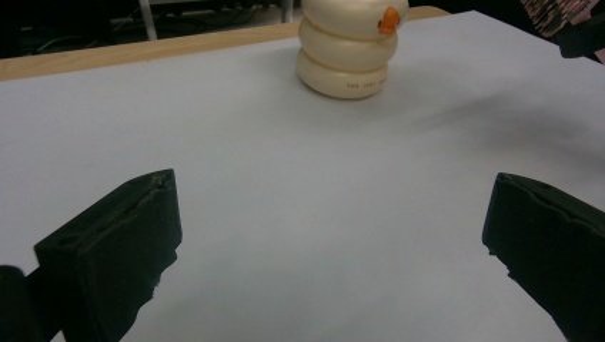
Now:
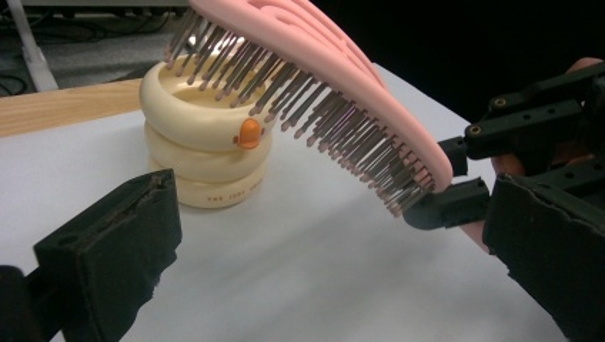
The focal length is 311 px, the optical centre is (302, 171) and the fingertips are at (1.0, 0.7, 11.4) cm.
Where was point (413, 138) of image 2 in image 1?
out of view
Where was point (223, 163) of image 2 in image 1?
[364, 49]
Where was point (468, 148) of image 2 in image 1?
out of view
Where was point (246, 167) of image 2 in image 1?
[379, 58]
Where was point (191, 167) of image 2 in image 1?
[339, 54]
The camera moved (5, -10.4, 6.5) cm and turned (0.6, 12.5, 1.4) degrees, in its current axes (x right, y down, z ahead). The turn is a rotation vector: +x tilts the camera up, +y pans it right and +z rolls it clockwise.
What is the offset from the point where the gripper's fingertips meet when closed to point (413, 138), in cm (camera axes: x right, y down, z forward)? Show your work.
In image 1: out of view, so can't triangulate
Estimated depth ≈ 9.5 cm
Right of the camera = (x − centre x) × depth ÷ focal length = (413 − 302) × 9.5 ÷ 311 = 3.4 cm
Down from the camera = (y − centre y) × depth ÷ focal length = (138 − 171) × 9.5 ÷ 311 = -1.0 cm
From the fingertips = (right, down, depth) − fingertips = (3.4, -1.0, 9.5) − (1.0, 0.7, 11.4) = (2.4, -1.7, -1.9) cm
Between the fingers? no
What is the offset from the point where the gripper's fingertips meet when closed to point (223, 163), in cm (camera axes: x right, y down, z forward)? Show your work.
In image 1: (364, 49)
Lens distortion: small
Corrected for the turn = (364, 49) rotated by (-0.6, -12.5, -1.4) degrees = (292, 54)
Parallax in y = 54 − 163 = -109 px
Pixels from centre = 54 − 171 = -117 px
Depth = (focal length × move down − pixels from centre × move ahead) ÷ parallax = (311 × (-10.4) − (-117) × 6.5) ÷ (-109) = (-3234.4 − (-760.5)) ÷ (-109) = -2473.9 ÷ (-109) = 22.7 cm
Right of the camera = (x − centre x) × depth ÷ focal length = (223 − 302) × 22.7 ÷ 311 = -5.8 cm
Down from the camera = (y − centre y) × depth ÷ focal length = (163 − 171) × 22.7 ÷ 311 = -0.6 cm
From the fingertips = (right, down, depth) − fingertips = (-5.8, -0.6, 22.7) − (1.0, 0.7, 11.4) = (-6.8, -1.3, 11.3) cm
Between the fingers? no
